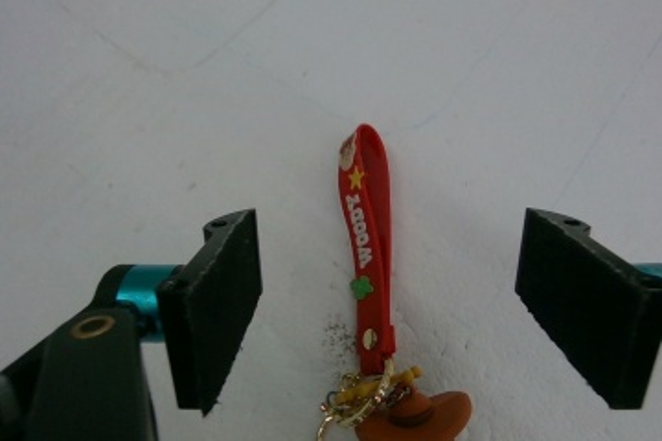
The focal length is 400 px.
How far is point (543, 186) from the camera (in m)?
0.189
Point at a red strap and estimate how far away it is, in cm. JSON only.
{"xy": [365, 186], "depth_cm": 17.2}
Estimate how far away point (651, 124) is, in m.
0.198
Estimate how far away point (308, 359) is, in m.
0.165
